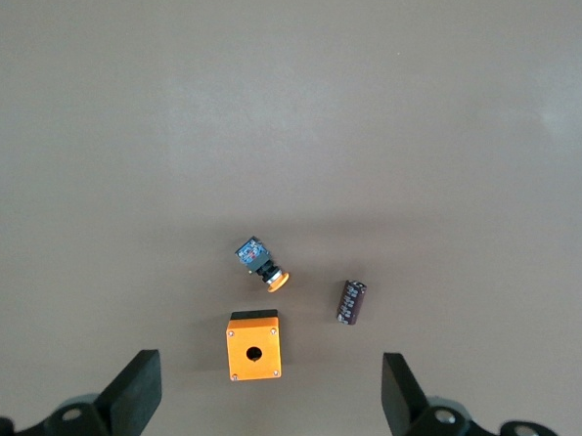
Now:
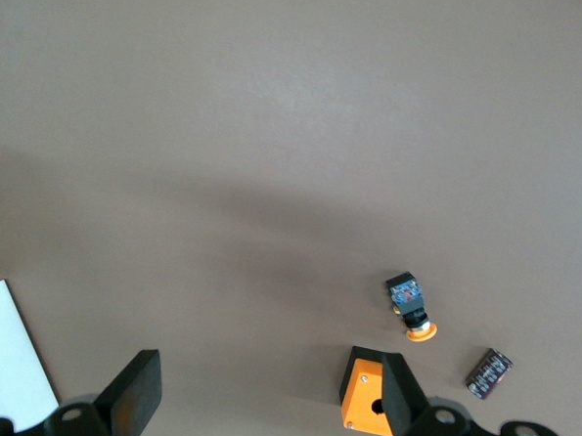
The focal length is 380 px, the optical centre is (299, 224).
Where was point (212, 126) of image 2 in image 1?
[50, 164]
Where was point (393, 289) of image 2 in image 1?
[239, 253]
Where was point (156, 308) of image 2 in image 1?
[55, 328]
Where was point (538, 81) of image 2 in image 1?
[299, 51]
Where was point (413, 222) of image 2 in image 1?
[241, 193]
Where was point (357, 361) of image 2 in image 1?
[230, 322]
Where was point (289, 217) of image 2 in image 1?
[138, 219]
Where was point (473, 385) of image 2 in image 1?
[340, 315]
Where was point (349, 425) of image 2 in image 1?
[235, 377]
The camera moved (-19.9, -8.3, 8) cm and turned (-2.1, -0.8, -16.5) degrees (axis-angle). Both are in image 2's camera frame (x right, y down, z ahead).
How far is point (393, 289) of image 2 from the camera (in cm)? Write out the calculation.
Same point in image 1: (239, 253)
Lens distortion: small
Without the rotation = (239, 253) rotated by (2.1, 0.8, 16.5) degrees = (241, 222)
Parallax in x = 241 - 393 = -152 px
Pixels from centre = 241 - 299 = -58 px
Depth = (focal length * move right - pixels from centre * move ahead) / parallax = (380 * (-19.9) - (-58) * 8) / (-152) = (-7562 - (-464)) / (-152) = -7098 / (-152) = 46.7 cm
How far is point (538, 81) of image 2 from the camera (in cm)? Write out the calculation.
Same point in image 1: (299, 51)
Lens distortion: small
Without the rotation = (299, 51) rotated by (2.1, 0.8, 16.5) degrees = (356, 42)
Parallax in x = 356 - 538 = -182 px
Pixels from centre = 356 - 299 = 57 px
Depth = (focal length * move right - pixels from centre * move ahead) / parallax = (380 * (-19.9) - 57 * 8) / (-182) = (-7562 - 456) / (-182) = -8018 / (-182) = 44.1 cm
